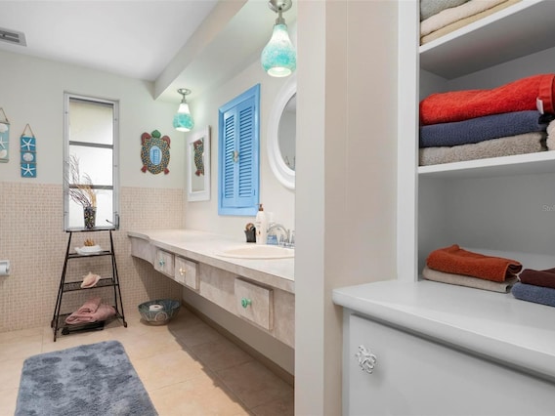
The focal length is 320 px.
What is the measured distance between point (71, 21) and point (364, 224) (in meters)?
2.70

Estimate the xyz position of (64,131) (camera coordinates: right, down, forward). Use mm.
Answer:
(-2098, -757, 3057)

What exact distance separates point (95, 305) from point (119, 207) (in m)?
0.99

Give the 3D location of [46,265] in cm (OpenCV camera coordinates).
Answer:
(-221, 55, 296)

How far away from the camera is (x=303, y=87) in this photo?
909mm

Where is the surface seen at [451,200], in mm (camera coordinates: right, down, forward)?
(613, -26, 1149)

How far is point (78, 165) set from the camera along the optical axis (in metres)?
3.17

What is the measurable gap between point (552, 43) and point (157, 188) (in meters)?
3.37

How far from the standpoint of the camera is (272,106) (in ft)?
7.25

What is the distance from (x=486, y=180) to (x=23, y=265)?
357 centimetres

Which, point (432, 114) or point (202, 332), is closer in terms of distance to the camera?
point (432, 114)

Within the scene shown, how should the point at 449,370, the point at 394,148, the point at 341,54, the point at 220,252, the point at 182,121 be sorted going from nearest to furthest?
the point at 449,370 < the point at 341,54 < the point at 394,148 < the point at 220,252 < the point at 182,121

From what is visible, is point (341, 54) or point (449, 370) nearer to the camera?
point (449, 370)

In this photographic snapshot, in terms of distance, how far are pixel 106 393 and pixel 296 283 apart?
1652 millimetres

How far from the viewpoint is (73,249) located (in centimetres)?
308

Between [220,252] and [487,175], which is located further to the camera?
[220,252]

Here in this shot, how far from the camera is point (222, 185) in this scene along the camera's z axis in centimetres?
282

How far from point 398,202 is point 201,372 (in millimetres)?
1835

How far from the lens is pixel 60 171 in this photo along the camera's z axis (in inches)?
119

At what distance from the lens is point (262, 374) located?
7.05 ft

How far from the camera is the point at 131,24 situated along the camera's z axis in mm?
2372

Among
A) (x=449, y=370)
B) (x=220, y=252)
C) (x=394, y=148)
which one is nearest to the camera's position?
(x=449, y=370)

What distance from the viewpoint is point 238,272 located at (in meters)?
1.33
